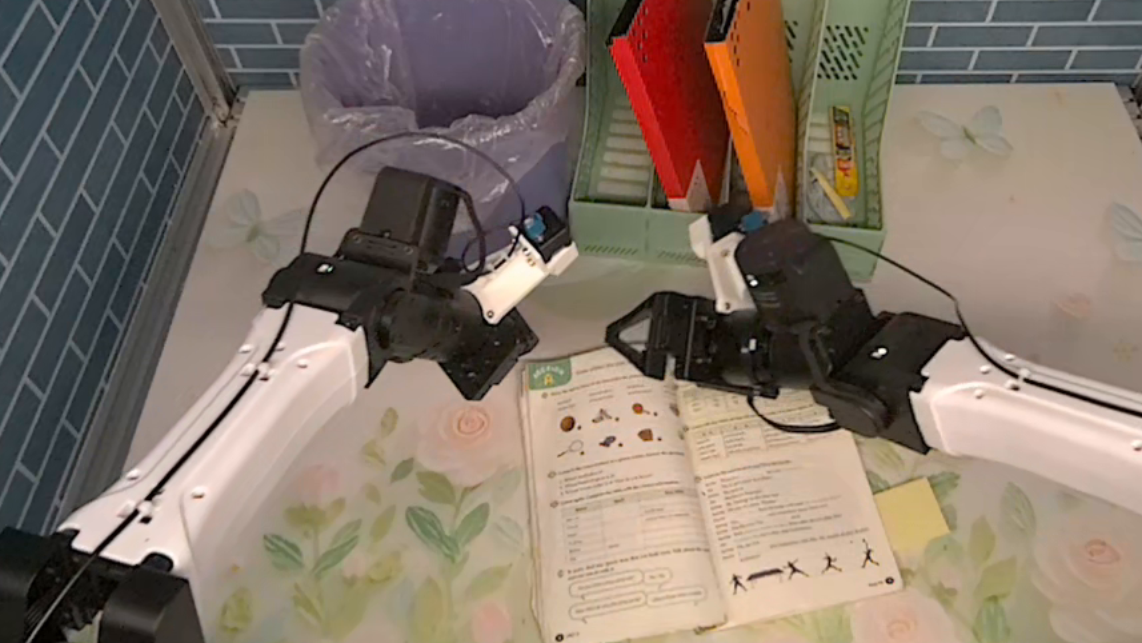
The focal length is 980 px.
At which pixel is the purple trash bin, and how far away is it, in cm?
(465, 63), 101.3 cm
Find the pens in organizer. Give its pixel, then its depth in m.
(842, 120), 1.190 m
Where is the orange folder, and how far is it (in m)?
(748, 50), 0.890 m
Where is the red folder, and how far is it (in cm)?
(668, 51), 87.3 cm
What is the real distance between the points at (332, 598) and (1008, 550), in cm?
59.5
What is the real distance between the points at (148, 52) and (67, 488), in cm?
47.2
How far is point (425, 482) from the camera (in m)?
0.91
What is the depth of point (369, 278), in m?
0.61
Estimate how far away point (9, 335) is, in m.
0.86
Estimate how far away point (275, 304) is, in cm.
57.8
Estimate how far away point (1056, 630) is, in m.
0.83
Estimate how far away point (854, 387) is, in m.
0.64
